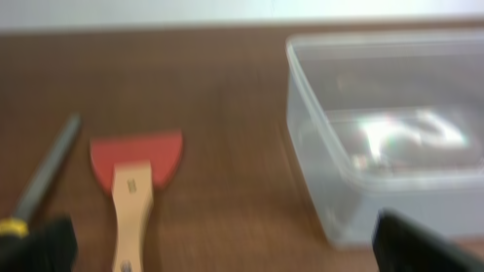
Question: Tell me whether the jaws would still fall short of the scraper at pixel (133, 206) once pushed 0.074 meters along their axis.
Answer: Yes.

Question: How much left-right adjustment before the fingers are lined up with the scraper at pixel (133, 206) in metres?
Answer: Left: 0.078 meters.

